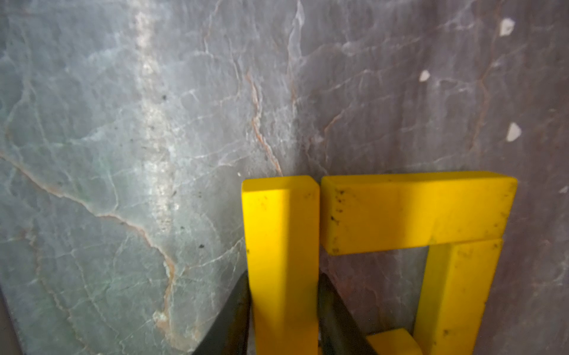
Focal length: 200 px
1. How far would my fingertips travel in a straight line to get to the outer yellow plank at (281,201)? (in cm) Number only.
4.8
